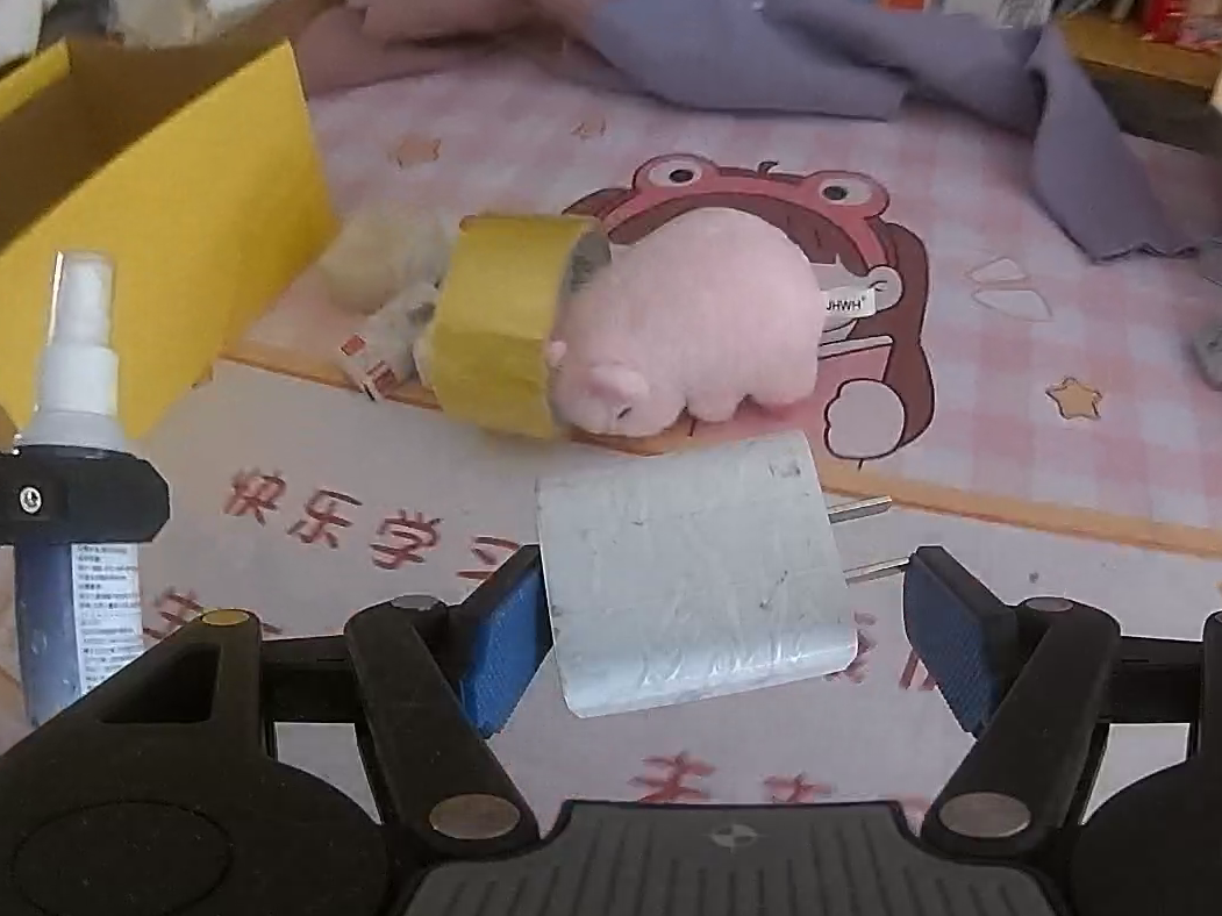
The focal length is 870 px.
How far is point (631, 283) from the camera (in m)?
0.308
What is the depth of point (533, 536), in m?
0.308
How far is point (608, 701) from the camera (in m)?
0.123
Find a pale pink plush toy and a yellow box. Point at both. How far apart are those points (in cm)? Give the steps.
Pale pink plush toy: at (708, 315), depth ≈ 30.7 cm
Yellow box: at (178, 163), depth ≈ 32.2 cm
Gap across the image ≈ 24.7 cm
Depth gap = 32.2 − 30.7 = 1.5 cm
Straight-line distance = √(gap across the image² + depth gap²) = √(24.7² + 1.5²) = 24.7 cm
